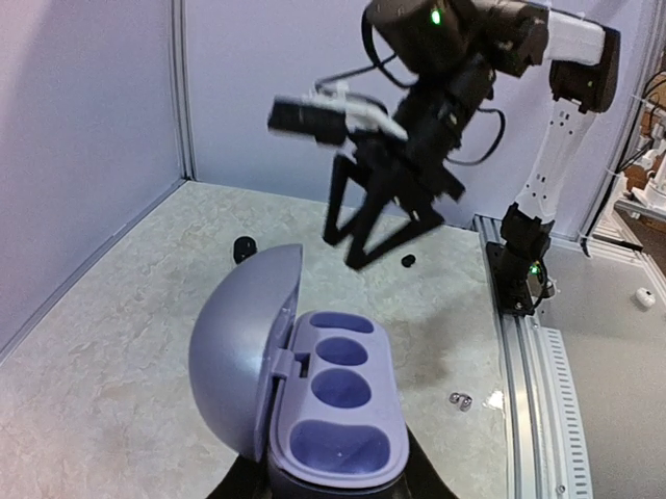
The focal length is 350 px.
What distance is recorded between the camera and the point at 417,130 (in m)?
0.25

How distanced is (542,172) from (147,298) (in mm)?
638

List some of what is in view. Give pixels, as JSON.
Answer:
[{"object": "lilac charging case", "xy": [333, 404]}]

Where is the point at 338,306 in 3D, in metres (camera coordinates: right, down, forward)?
(0.013, 0.093, 0.533)

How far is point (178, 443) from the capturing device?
0.33 m

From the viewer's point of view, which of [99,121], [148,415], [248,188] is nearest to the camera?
[148,415]

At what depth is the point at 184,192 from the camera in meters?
0.78

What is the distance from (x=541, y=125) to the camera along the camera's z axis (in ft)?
2.06

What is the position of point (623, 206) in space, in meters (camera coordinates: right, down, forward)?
(1.051, -0.138, 0.963)

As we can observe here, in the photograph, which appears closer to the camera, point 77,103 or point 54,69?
point 54,69

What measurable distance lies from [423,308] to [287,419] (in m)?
0.50

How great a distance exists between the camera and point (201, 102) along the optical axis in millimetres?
775

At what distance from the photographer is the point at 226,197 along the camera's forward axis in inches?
30.35

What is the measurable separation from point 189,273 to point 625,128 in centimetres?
92.2

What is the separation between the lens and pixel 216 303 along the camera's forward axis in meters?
0.07

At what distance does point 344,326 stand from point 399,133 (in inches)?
7.14

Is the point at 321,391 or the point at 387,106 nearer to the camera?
the point at 321,391

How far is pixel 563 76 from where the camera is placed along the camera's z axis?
1.258 feet
